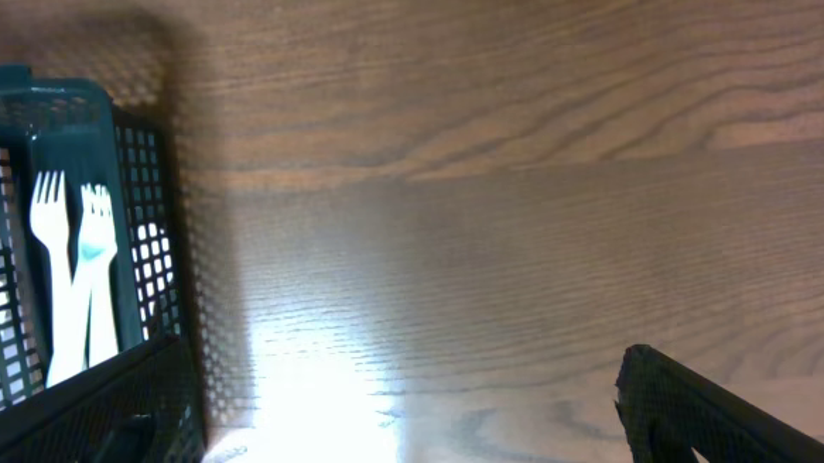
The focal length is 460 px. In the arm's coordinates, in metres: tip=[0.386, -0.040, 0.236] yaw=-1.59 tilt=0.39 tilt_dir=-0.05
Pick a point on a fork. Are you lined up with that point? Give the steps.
Fork: pixel (48, 222)
Going straight down, the gripper lands at: (399, 242)
Gap right in the picture ≈ -0.254 m
Gap up in the picture ≈ 0.015 m
Picture right, in the arm's axes = (cos(yaw), sin(yaw)) = (cos(-1.59), sin(-1.59)) = (-0.019, -1.000)
Picture up, in the arm's axes = (-sin(yaw), cos(yaw)) = (1.000, -0.019)
Move = gap right · picture right + gap up · picture up = -0.254 · (-0.019, -1.000) + 0.015 · (1.000, -0.019) = (0.020, 0.254) m
New position = tip + move = (0.386, -0.040) + (0.020, 0.254) = (0.406, 0.214) m
Distance to move = √(0.020² + 0.254²) = 0.255 m
Lined up (within 0.02 m)? 0.255 ≥ 0.02, so no
